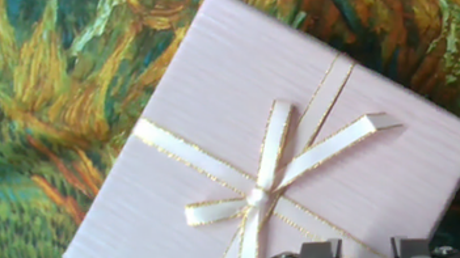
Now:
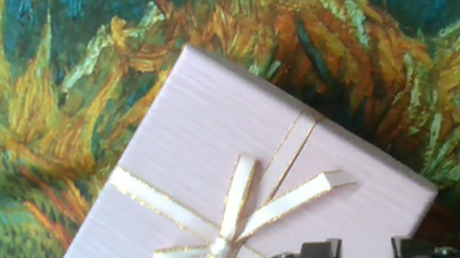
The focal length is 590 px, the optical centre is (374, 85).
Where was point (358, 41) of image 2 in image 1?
out of view
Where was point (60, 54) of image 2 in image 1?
[68, 15]
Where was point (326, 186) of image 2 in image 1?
[371, 128]
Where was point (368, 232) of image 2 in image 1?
[416, 177]
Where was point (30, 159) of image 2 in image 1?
[39, 127]
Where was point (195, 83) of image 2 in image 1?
[222, 24]
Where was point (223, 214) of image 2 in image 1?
[259, 163]
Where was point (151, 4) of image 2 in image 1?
out of view
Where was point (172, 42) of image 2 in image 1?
out of view
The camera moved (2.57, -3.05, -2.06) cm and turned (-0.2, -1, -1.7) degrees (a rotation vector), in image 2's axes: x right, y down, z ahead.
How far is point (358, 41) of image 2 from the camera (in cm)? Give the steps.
In image 1: out of view, so can't triangulate
Estimated depth ~ 35.5 cm
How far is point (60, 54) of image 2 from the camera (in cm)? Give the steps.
In image 1: (68, 15)
Lens distortion: small
Without the rotation = (68, 15) rotated by (0.2, 1, 1.7) degrees = (83, 5)
Shift in y = 5 - 54 = -49 px
Pixels from centre = 5 - 85 = -80 px
Depth = (focal length * move down - pixels from centre * move ahead) / shift = (590 * (-3.05) - (-80) * (-2.06)) / (-49) = (-1799.5 - 164.8) / (-49) = -1964.3 / (-49) = 40.1 cm
